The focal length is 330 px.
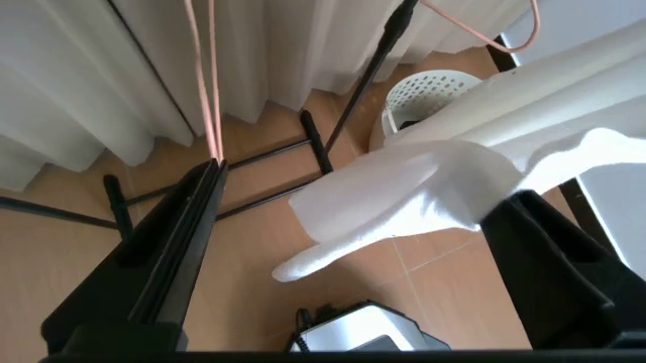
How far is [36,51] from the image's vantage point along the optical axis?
1.992 ft

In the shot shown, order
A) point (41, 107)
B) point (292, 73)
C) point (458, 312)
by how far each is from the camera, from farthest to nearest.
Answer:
point (458, 312)
point (292, 73)
point (41, 107)

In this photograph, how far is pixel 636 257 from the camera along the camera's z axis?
1.276 meters

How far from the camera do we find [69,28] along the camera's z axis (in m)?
0.628

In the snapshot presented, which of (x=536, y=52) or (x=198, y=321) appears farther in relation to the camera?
(x=536, y=52)

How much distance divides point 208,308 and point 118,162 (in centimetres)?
61.4

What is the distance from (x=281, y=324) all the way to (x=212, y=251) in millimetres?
352

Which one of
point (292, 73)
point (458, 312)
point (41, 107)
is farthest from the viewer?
point (458, 312)

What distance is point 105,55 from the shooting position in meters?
0.702

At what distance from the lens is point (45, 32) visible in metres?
0.603

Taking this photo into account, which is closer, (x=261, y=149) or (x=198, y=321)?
(x=198, y=321)

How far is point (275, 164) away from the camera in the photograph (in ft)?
4.189

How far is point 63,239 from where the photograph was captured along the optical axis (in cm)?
110.2

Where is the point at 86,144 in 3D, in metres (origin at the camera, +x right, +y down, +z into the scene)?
(-0.725, -0.115, 1.014)

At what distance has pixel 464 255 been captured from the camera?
1.318 m

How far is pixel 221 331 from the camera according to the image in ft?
3.648

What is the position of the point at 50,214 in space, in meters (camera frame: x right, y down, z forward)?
(-0.605, 0.074, 0.733)

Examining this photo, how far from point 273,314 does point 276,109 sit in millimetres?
778

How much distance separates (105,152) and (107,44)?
0.668 metres

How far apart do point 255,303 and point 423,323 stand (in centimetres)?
62.8

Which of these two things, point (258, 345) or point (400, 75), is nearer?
point (258, 345)

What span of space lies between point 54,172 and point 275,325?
94.1 cm

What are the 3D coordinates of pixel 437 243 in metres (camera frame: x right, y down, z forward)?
(0.471, 0.248, 1.311)
